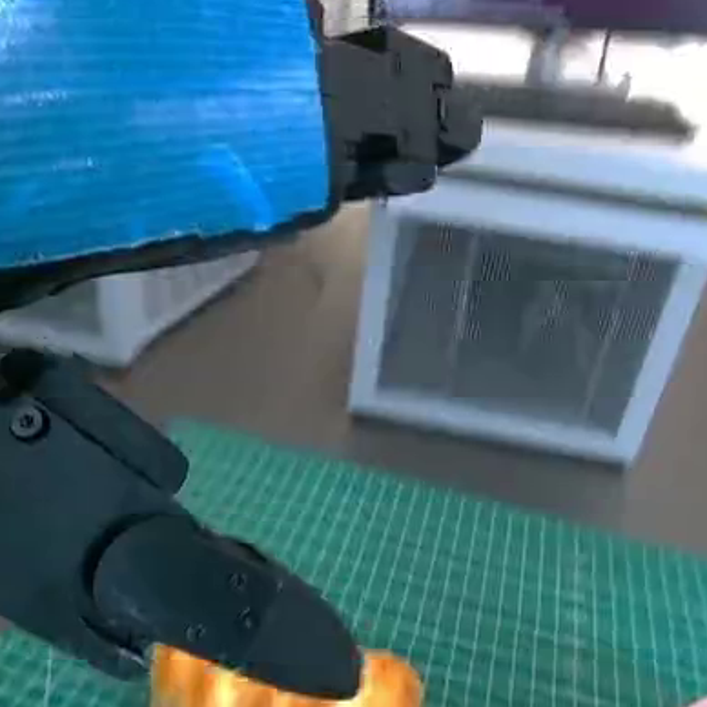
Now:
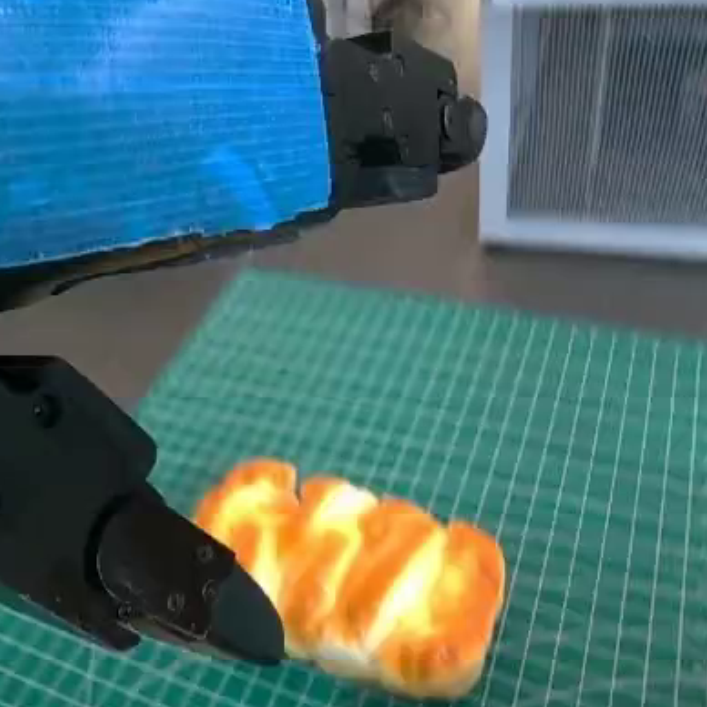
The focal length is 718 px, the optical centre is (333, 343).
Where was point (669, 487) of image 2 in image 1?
[538, 635]
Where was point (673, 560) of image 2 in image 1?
[542, 696]
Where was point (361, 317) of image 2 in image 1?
[286, 473]
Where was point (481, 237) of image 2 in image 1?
[354, 409]
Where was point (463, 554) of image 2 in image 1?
[390, 679]
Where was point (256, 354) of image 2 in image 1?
[193, 497]
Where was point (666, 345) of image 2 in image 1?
[531, 516]
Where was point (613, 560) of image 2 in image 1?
[496, 694]
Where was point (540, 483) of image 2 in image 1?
[439, 627]
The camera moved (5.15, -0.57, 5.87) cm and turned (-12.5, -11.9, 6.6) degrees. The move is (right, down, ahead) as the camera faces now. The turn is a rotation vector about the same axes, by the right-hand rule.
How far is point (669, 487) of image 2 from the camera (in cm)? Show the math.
Match in image 1: (538, 635)
Lens distortion: small
Corrected for the turn = (538, 635) rotated by (12.5, 11.9, -6.6) degrees = (719, 448)
Parallax in x = 719 − 669 = 50 px
Pixels from centre = 719 − 333 = 386 px
Depth = (focal length × move right − pixels from centre × move ahead) ÷ parallax = (718 × 5.15 − 386 × 5.87) ÷ 50 = (3697.7 − 2265.82) ÷ 50 = 1431.88 ÷ 50 = 28.6 cm
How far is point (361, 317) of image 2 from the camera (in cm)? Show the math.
Match in image 1: (286, 473)
Lens distortion: small
Corrected for the turn = (286, 473) rotated by (12.5, 11.9, -6.6) degrees = (442, 311)
Parallax in x = 442 − 361 = 81 px
Pixels from centre = 442 − 333 = 109 px
Depth = (focal length × move right − pixels from centre × move ahead) ÷ parallax = (718 × 5.15 − 109 × 5.87) ÷ 81 = (3697.7 − 639.83) ÷ 81 = 3057.87 ÷ 81 = 37.8 cm
